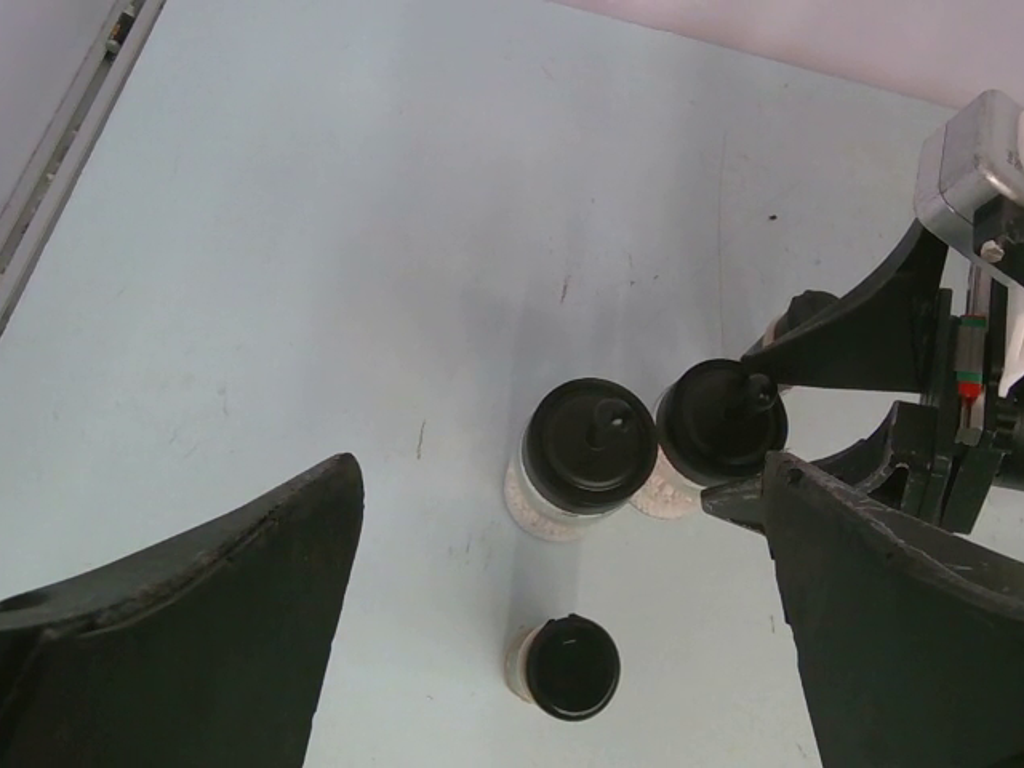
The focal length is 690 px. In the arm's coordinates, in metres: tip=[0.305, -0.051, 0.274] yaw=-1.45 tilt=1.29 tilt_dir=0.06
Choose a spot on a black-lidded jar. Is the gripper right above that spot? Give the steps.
Black-lidded jar: pixel (581, 464)
Where the gripper would land: (477, 598)
Offset right in the picture ≈ 0.038 m
Offset up in the picture ≈ 0.047 m
Picture right, in the arm's axes = (cos(yaw), sin(yaw)) = (cos(-1.45), sin(-1.45)) = (0.121, -0.993)
Picture up, in the arm's axes = (-sin(yaw), cos(yaw)) = (0.993, 0.121)
Move = offset right * picture right + offset up * picture up = 0.038 * (0.121, -0.993) + 0.047 * (0.993, 0.121) = (0.051, -0.032) m
Target = tip + move = (0.305, -0.051) + (0.051, -0.032) = (0.356, -0.083) m
Distance to move = sqrt(0.051^2 + (-0.032)^2) = 0.060 m
Lined up (within 0.02 m)? 0.060 >= 0.02, so no
